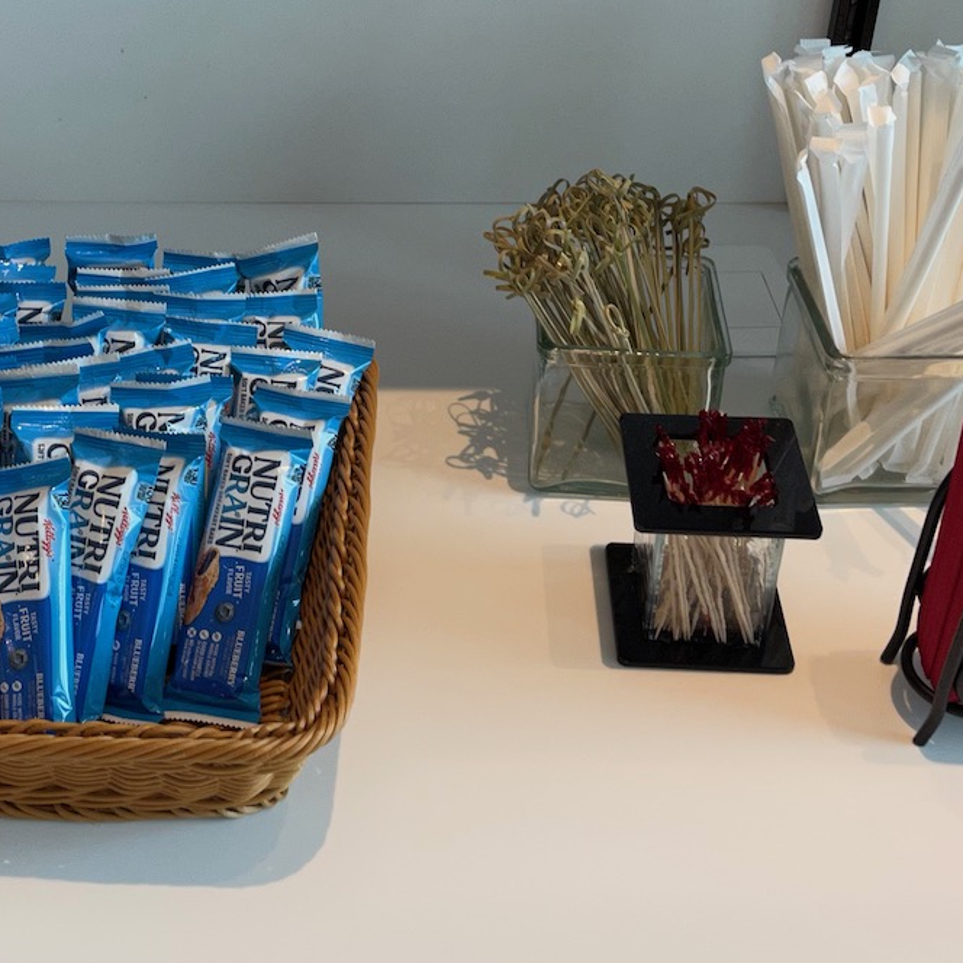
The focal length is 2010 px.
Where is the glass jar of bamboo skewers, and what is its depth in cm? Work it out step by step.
Position in the image: (612, 319)
Edges: (599, 493), (621, 176)
Span in the image = √((621 − 599)² + (493 − 176)²) = 318 px
Real span ≈ 16.4 cm
Distance from the camera = focal length × real span / span in the image = 2010 × 16.4 / 318 = 103.7 cm
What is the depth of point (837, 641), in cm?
96.1
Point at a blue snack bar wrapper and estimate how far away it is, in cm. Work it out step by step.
Position in the image: (235, 573)
Edges: (205, 717), (266, 425)
Span in the image = √((266 − 205)² + (717 − 425)²) = 298 px
Real span ≈ 13.7 cm
Distance from the camera = focal length × real span / span in the image = 2010 × 13.7 / 298 = 92.4 cm
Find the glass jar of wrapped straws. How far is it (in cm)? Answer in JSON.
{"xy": [927, 250], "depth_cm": 95.6}
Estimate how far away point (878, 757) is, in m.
0.897
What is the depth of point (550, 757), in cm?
90.2
